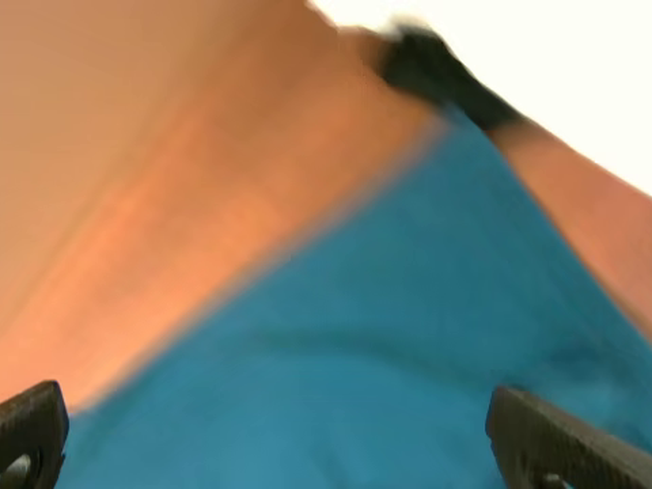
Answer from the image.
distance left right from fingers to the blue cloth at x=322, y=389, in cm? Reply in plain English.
With respect to the gripper tips, the lateral displacement of the blue cloth at x=322, y=389 is 2.5 centimetres to the right.
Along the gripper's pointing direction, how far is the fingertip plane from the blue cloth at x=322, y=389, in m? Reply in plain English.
Ignoring sideways offset, the blue cloth at x=322, y=389 is ahead of the fingertips along the gripper's axis by 0.176 metres.
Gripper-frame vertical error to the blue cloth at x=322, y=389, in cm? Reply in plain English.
The up/down offset of the blue cloth at x=322, y=389 from the tool axis, in the gripper frame, is 15.9 centimetres down.
